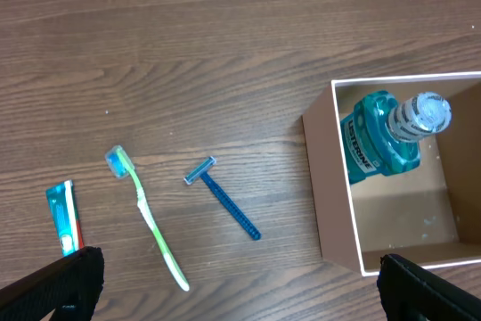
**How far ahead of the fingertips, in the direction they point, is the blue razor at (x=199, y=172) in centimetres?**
Roughly 23.2 centimeters ahead of the tips.

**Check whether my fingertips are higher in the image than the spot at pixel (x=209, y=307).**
Yes.

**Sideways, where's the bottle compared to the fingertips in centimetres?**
My estimate is 12.3 centimeters right.

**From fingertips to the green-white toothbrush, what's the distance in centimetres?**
I estimate 29.3 centimeters.

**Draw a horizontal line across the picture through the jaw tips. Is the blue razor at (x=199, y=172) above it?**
Yes.

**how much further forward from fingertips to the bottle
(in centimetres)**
Roughly 15.9 centimeters.

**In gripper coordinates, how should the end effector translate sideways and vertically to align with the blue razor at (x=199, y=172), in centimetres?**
It's 4.7 centimeters left and 9.1 centimeters down.

